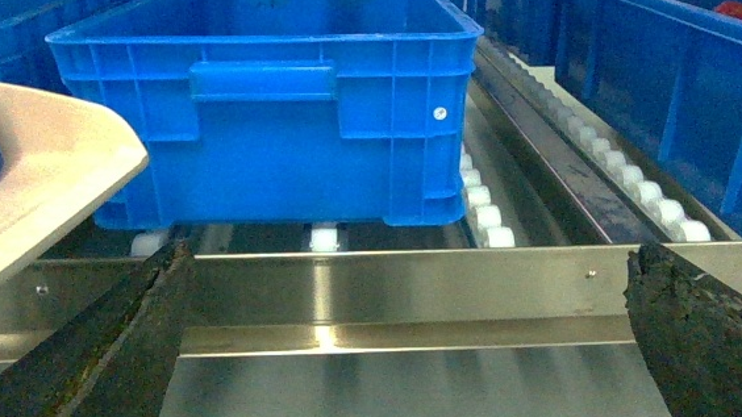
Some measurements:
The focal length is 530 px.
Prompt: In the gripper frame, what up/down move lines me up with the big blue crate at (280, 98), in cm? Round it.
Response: 9 centimetres down

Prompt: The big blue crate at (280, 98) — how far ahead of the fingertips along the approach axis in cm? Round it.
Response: 27 centimetres

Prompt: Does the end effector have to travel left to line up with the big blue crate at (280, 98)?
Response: yep

